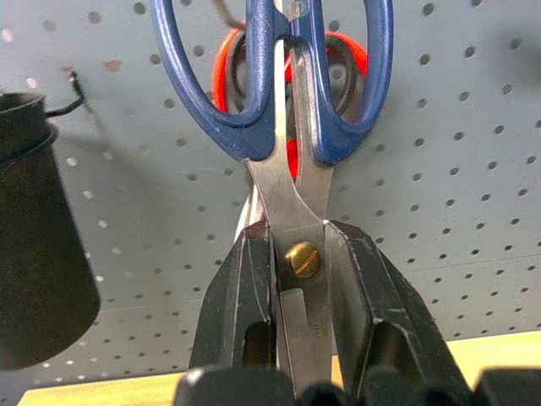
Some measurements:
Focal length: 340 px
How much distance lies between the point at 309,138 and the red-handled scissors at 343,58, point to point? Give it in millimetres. approximately 105 millimetres
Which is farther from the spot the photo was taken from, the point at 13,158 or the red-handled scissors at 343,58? the red-handled scissors at 343,58
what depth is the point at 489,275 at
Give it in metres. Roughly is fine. approximately 0.26 metres
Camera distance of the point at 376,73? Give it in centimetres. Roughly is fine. approximately 11 centimetres
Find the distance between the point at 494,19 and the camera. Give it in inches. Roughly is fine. approximately 7 inches
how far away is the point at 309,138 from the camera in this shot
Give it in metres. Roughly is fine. approximately 0.10 metres
